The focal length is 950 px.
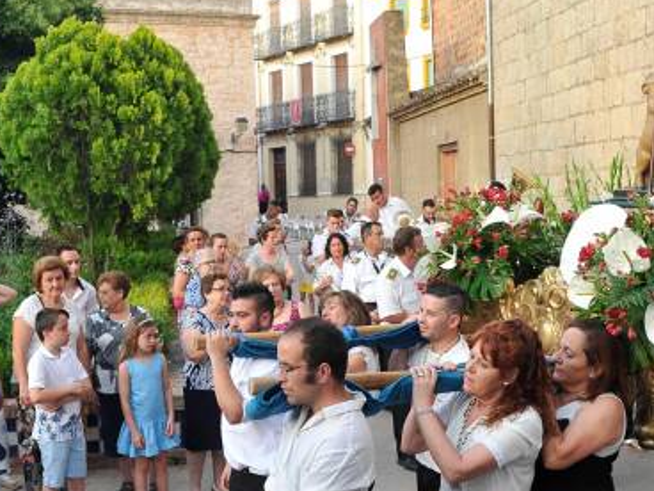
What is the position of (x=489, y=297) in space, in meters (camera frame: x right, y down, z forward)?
(0.72, 0.24, 4.31)

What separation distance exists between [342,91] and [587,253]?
1350 inches

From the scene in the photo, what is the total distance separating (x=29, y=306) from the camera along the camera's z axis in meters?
5.86

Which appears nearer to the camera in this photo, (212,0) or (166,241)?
(166,241)

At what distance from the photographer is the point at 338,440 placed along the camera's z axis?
2766mm

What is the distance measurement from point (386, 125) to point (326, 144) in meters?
16.9

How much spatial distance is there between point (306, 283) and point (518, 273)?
550 cm

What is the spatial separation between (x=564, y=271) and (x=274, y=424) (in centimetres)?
130

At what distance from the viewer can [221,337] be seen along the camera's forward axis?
11.6 ft

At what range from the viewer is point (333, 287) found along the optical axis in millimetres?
8628

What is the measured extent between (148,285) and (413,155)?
10.3m

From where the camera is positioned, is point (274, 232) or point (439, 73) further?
point (439, 73)

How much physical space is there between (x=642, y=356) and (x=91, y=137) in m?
8.59

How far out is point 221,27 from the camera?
2609 centimetres

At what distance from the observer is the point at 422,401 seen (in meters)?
3.10

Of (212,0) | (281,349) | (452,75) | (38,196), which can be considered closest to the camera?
(281,349)

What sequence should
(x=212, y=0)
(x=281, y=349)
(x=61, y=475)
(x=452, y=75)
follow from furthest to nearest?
(x=212, y=0) → (x=452, y=75) → (x=61, y=475) → (x=281, y=349)

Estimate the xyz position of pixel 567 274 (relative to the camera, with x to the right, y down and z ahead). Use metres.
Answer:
(0.90, 0.11, 3.65)

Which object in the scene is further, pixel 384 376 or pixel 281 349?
pixel 384 376

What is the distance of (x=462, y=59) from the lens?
18251 mm

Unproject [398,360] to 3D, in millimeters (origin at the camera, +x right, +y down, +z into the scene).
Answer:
(511, 822, 6864)

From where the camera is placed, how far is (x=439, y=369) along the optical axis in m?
3.27

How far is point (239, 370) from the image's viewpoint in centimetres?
407
